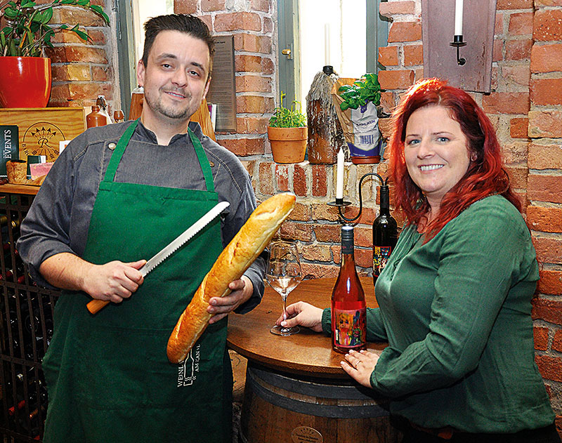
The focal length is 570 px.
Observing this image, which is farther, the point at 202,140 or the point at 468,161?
the point at 202,140

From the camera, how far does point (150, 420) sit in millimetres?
1679

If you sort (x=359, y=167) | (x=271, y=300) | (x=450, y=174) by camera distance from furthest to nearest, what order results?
(x=359, y=167) → (x=271, y=300) → (x=450, y=174)

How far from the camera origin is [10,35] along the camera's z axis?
279 centimetres

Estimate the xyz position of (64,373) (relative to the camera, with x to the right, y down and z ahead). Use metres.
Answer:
(-0.63, 0.44, 1.67)

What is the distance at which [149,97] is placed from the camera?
1.67 m

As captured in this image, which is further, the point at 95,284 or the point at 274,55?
the point at 274,55

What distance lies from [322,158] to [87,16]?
1.63m

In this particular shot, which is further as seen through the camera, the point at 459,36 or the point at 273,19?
the point at 273,19

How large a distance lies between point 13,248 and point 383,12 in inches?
70.3

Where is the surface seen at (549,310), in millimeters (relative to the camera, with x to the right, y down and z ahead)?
(945, 314, 2010)

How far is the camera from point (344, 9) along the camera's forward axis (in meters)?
2.70

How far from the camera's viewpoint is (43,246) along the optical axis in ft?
5.27

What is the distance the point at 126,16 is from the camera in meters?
3.29

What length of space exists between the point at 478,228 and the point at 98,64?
8.64 feet

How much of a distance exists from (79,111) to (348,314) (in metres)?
1.75

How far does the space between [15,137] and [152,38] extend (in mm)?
1219

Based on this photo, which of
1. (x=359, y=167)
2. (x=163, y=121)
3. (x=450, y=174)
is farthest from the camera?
(x=359, y=167)

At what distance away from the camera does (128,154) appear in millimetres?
1689

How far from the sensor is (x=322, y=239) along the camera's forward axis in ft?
8.63

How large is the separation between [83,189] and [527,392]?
1.28m

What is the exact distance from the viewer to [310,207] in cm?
263

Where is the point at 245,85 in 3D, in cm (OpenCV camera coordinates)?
(-17, -65, 273)
